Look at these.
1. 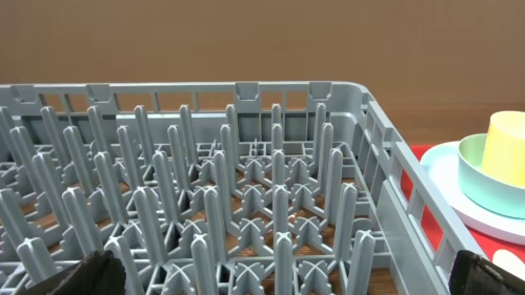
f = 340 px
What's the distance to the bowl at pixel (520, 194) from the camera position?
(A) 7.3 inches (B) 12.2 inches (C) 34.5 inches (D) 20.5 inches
B

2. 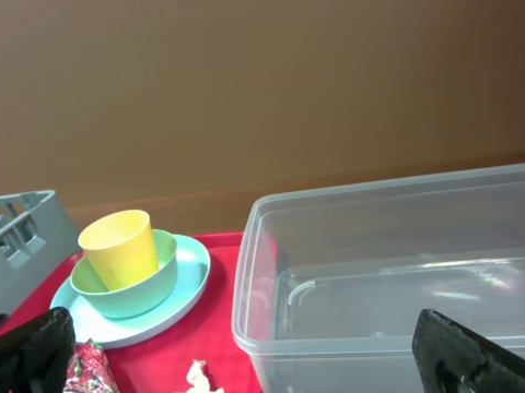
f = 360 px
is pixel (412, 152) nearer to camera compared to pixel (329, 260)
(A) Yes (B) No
B

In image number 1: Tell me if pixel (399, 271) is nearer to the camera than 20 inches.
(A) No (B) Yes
B

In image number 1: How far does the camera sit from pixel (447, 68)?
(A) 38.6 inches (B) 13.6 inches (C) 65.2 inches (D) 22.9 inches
D

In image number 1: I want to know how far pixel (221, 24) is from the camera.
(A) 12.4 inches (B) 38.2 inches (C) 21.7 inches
C

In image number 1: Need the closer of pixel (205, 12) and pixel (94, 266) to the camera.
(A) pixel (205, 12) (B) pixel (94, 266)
B

